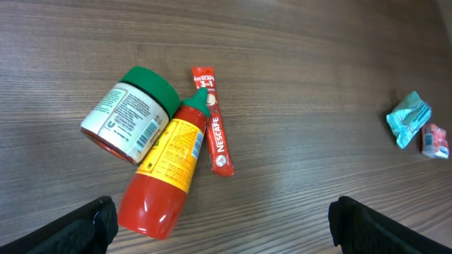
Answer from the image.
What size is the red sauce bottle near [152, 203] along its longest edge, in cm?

17.8 centimeters

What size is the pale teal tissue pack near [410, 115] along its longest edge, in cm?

9.7 centimeters

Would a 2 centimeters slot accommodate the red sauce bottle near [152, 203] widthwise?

no

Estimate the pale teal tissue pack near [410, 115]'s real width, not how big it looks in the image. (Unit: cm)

6.4 centimeters

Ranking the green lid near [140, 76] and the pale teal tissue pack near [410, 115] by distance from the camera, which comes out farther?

the pale teal tissue pack

